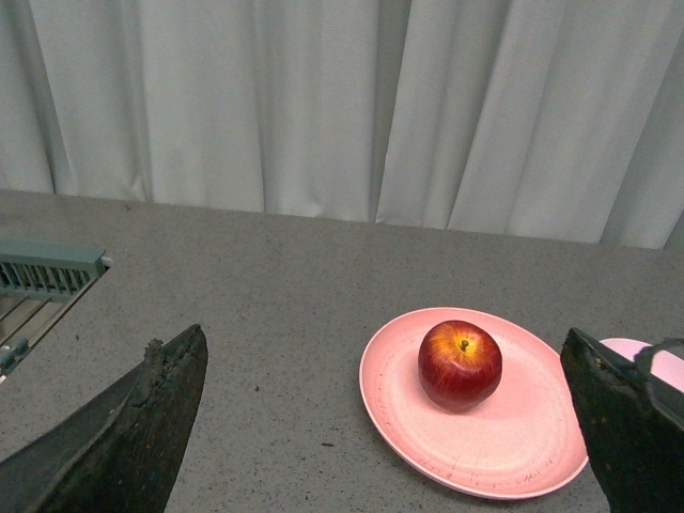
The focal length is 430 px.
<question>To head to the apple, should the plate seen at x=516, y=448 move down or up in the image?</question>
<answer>Up.</answer>
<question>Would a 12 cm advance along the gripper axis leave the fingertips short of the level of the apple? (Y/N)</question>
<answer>Y.</answer>
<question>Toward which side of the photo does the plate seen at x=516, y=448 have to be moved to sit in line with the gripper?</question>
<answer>Left.</answer>
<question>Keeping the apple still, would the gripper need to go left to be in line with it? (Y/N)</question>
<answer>N.</answer>
